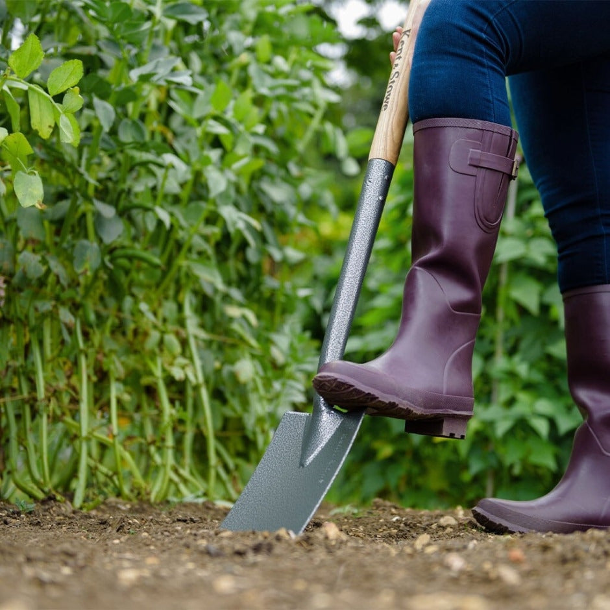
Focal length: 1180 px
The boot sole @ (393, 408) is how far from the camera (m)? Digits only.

1.36

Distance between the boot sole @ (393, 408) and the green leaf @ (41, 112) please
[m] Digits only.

0.56

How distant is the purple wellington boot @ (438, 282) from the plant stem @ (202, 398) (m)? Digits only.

0.66

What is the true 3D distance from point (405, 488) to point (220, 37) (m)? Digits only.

1.05

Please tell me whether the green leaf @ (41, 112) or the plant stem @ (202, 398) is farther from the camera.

plant stem

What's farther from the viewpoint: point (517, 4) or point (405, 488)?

point (405, 488)

